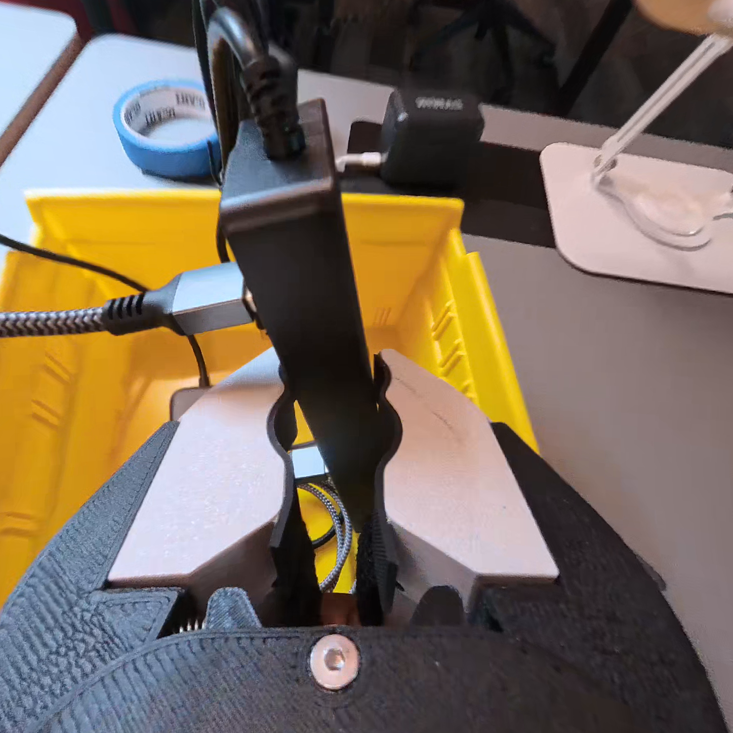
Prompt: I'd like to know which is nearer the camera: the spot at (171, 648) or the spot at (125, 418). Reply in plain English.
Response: Closer: the spot at (171, 648)

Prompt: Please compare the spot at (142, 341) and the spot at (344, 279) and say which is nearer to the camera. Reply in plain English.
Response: The spot at (344, 279) is closest.

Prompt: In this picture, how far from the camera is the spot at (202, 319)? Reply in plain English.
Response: It's roughly 10.2 cm from the lens.

